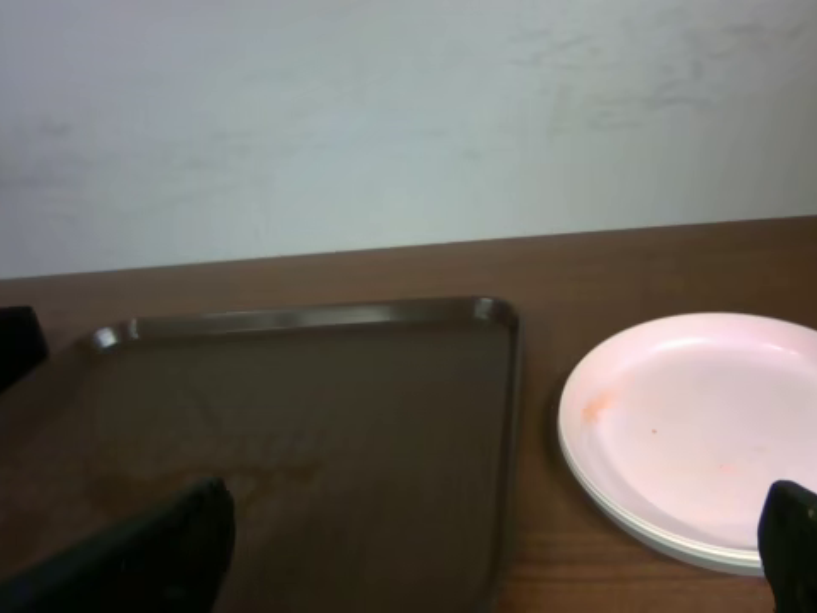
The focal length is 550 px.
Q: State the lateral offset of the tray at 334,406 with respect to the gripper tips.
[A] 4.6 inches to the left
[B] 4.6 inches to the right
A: A
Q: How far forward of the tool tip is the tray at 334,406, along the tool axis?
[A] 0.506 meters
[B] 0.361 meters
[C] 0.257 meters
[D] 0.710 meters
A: C
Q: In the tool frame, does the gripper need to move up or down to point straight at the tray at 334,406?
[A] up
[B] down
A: B
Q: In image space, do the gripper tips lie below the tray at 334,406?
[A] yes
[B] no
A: A
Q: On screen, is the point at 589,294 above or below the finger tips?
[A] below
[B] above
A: B
